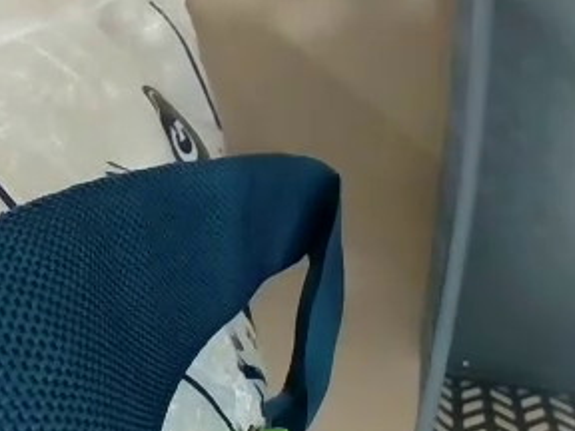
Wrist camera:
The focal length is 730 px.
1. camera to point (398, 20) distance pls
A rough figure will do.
14 inches
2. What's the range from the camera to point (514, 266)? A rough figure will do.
15 inches
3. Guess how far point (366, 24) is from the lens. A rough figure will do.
15 inches
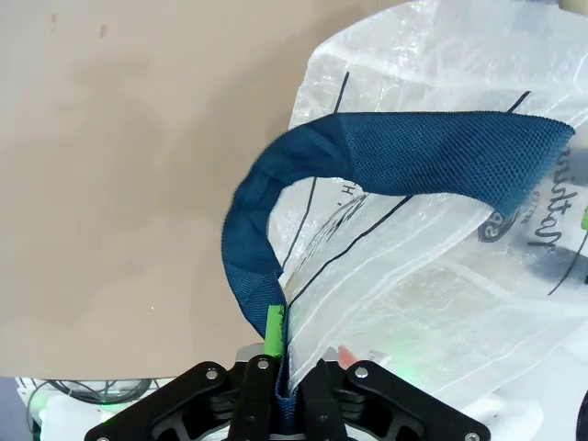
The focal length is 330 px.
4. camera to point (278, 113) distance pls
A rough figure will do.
14 inches
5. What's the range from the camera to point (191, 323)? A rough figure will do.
16 inches
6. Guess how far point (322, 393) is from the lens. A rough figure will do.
3 inches
